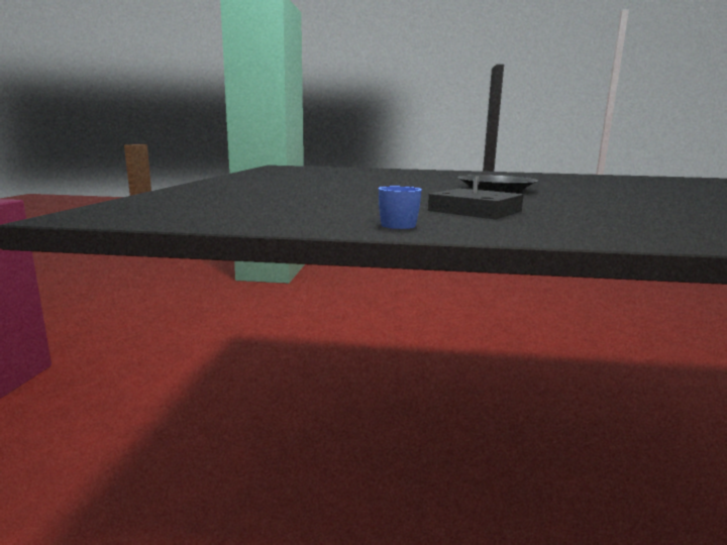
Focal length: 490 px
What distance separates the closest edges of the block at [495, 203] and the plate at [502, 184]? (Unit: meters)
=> Approximately 0.167 meters.
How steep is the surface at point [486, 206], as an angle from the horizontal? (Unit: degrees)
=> Approximately 90°.
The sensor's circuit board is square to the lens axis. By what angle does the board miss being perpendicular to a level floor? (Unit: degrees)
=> Approximately 16°.
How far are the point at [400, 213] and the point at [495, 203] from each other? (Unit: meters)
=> Approximately 0.160 meters.
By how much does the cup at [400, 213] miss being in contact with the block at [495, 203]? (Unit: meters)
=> Approximately 0.104 meters.
